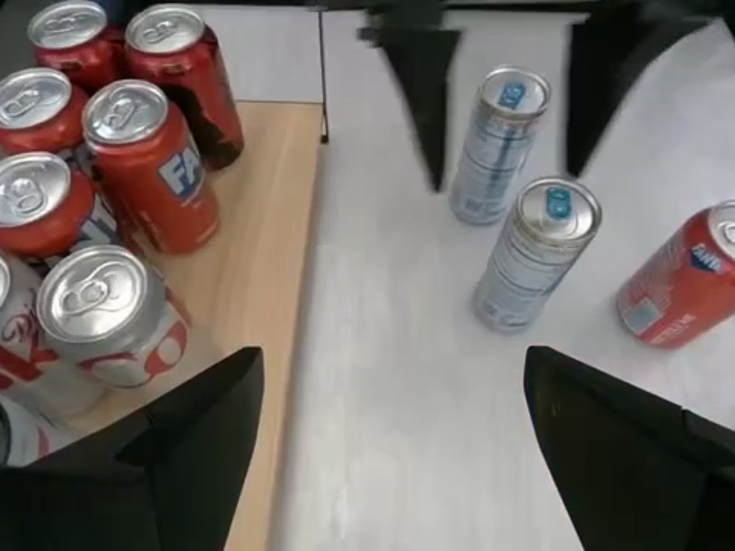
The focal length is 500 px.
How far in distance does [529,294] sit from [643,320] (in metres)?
0.108

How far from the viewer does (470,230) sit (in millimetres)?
460

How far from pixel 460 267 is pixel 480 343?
7.2 cm

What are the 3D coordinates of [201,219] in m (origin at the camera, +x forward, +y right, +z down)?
(0.364, -0.124, -0.042)

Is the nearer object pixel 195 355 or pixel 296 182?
pixel 195 355

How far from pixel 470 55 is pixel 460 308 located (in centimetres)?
32.6

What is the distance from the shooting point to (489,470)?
0.357 m

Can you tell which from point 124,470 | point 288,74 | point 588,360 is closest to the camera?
point 124,470

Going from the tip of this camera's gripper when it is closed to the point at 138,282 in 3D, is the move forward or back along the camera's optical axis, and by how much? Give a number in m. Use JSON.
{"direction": "forward", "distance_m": 0.130}

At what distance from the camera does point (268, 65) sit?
0.566m

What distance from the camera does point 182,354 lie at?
0.898 ft

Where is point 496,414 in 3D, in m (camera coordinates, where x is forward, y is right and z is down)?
(0.378, 0.097, 0.105)

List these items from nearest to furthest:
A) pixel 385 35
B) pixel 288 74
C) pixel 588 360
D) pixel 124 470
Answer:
pixel 124 470 < pixel 385 35 < pixel 588 360 < pixel 288 74

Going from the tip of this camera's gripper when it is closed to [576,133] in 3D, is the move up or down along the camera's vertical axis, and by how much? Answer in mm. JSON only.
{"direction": "up", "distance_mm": 89}

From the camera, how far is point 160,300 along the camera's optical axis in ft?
0.800

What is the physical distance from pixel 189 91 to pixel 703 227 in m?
0.356

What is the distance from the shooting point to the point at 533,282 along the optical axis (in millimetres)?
335

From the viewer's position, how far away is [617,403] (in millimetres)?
78

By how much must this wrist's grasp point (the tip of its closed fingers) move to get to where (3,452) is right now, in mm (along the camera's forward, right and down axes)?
(59, -135, 43)

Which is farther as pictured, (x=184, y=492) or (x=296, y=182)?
(x=296, y=182)

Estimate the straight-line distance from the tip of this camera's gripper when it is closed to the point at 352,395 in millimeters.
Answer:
282

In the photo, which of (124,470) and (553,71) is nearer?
(124,470)

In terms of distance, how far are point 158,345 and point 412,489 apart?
0.207 m

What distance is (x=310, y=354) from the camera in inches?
15.62

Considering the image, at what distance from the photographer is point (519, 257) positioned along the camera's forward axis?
323mm

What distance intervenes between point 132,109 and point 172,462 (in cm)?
29.0

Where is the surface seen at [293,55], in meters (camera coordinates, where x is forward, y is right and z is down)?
(0.575, -0.087, -0.256)
